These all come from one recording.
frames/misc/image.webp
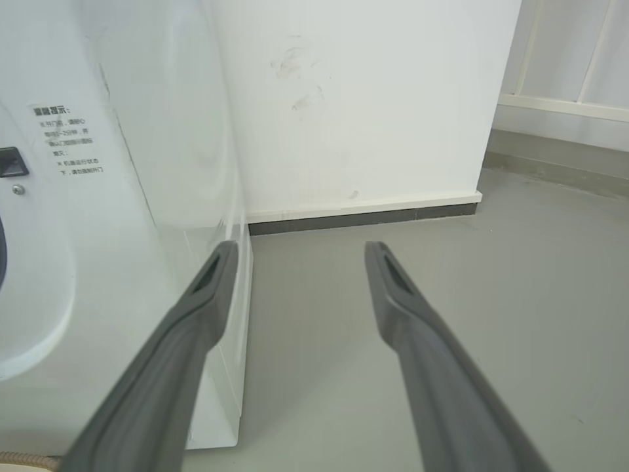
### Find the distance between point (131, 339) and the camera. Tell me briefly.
32.0cm from the camera.

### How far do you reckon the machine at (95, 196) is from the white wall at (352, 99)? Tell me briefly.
Somewhere around 69.8cm.

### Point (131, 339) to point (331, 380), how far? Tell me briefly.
Around 38.5cm.

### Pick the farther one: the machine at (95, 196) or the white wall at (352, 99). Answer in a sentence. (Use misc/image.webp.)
The white wall lies farther out.

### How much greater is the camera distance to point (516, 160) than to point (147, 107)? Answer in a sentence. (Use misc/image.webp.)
It's 98.5cm deeper.

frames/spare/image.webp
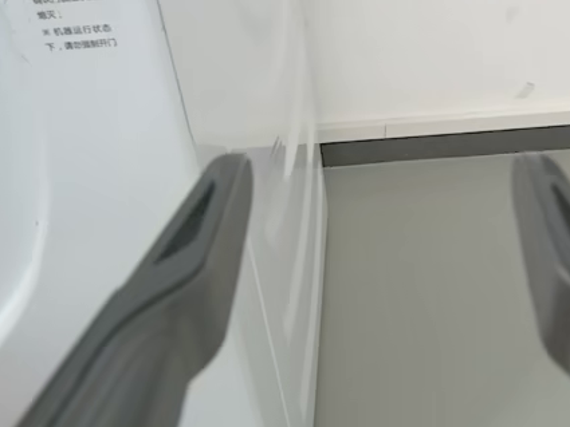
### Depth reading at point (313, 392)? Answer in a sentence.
It's about 67.9cm away.

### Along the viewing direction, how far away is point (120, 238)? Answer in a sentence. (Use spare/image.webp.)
It's roughly 35.3cm from the lens.

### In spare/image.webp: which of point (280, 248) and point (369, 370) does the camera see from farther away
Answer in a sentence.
Point (369, 370) is the farther one.

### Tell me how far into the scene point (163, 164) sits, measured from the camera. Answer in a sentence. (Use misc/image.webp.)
That's 28.2cm.

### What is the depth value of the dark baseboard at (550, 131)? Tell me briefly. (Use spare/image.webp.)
Depth: 95.3cm.

